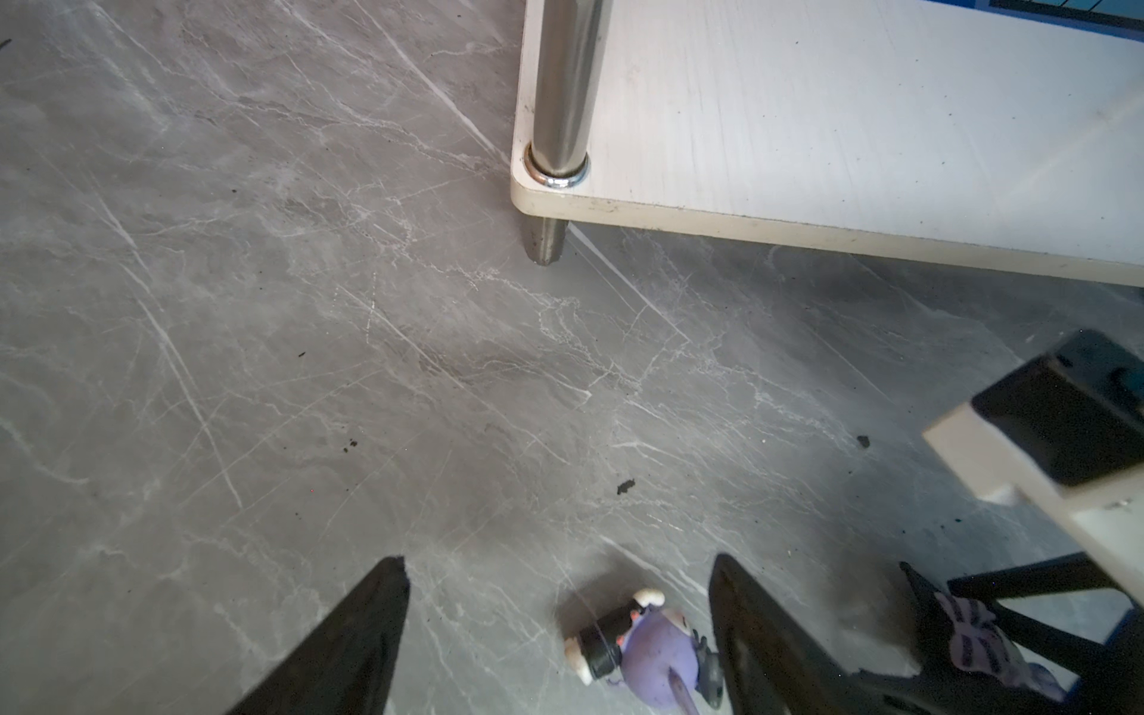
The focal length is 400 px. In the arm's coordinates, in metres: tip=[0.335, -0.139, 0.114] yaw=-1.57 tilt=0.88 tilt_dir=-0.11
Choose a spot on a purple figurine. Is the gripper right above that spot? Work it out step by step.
Purple figurine: pixel (649, 657)
Going straight down, the gripper lands at: (523, 559)
Gap right in the image: about 0.047 m
Gap up in the image: about -0.031 m
Image right, in the arm's axes = (cos(yaw), sin(yaw)) = (cos(-1.57), sin(-1.57)) = (0.001, -1.000)
Image up, in the arm's axes = (-sin(yaw), cos(yaw)) = (1.000, 0.001)
Move = gap right * image right + gap up * image up = 0.047 * (0.001, -1.000) + (-0.031) * (1.000, 0.001) = (-0.031, -0.047) m
Target = tip + move = (0.335, -0.139) + (-0.031, -0.047) = (0.304, -0.186) m
Length of the move = sqrt((-0.031)^2 + (-0.047)^2) = 0.056 m
Lined up (within 0.02 m)? 0.056 >= 0.02, so no
